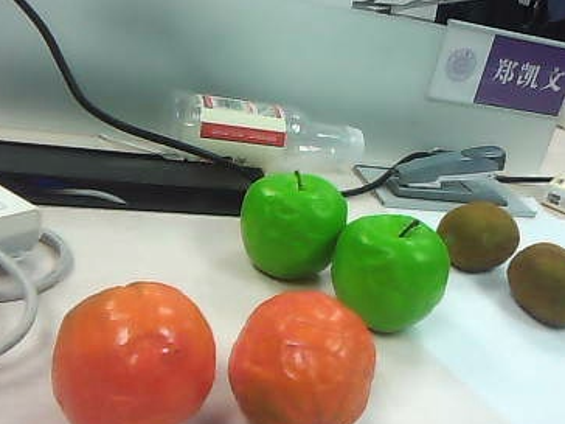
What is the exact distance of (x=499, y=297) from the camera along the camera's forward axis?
567mm

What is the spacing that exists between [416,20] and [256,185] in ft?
1.008

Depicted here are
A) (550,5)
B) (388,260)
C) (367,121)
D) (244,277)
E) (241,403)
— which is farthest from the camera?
(550,5)

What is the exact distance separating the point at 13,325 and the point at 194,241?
0.523 feet

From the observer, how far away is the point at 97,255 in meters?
0.504

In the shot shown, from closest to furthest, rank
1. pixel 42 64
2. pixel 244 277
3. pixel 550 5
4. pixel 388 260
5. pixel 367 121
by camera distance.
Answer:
1. pixel 388 260
2. pixel 244 277
3. pixel 42 64
4. pixel 367 121
5. pixel 550 5

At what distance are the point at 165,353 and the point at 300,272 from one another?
19.8cm

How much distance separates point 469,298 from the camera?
55.5 centimetres

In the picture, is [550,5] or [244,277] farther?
[550,5]

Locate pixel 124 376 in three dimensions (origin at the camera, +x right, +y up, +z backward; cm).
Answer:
(-6.9, -7.2, -32.0)

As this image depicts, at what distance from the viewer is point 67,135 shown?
26.83 inches

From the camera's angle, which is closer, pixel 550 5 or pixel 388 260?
pixel 388 260

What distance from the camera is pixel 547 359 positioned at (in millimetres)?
501

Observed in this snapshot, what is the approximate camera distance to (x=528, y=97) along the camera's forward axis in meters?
0.787

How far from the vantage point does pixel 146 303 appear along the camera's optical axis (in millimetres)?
338

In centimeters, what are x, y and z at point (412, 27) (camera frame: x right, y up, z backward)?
(13.4, 19.1, -71.1)

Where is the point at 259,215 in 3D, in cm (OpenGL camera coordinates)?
(-1.6, -0.2, -49.9)

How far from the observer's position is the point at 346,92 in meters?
0.733

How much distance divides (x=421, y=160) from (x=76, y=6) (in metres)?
0.358

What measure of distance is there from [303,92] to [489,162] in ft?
0.675

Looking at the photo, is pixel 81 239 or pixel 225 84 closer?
pixel 81 239

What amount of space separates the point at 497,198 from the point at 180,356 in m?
0.505

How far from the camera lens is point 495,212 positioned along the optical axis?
592 mm
